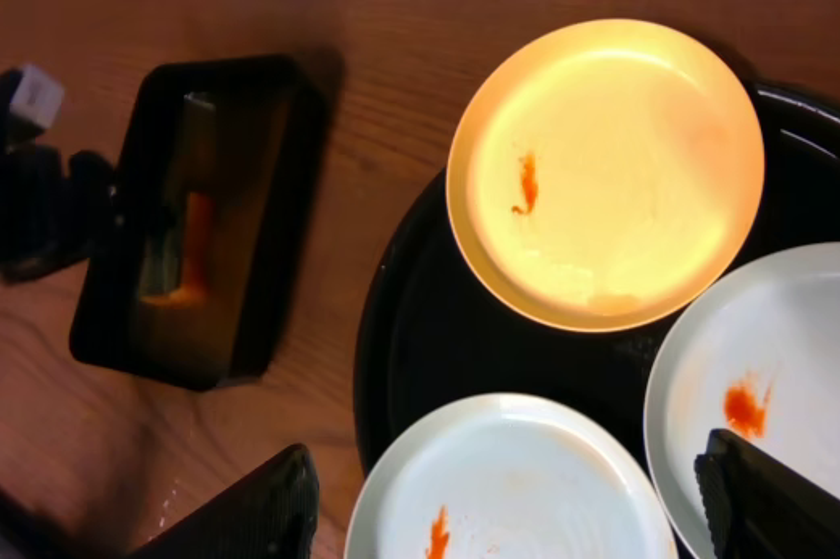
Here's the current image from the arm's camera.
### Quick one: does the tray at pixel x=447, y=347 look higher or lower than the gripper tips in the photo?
The tray at pixel x=447, y=347 is higher in the photo.

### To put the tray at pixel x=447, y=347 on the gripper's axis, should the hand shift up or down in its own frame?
It's down.

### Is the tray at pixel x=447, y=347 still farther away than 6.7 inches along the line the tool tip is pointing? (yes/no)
Yes.

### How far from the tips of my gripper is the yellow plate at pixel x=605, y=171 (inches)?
About 10.1 inches straight-line.

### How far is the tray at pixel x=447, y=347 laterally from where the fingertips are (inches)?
Probably 1.3 inches left.

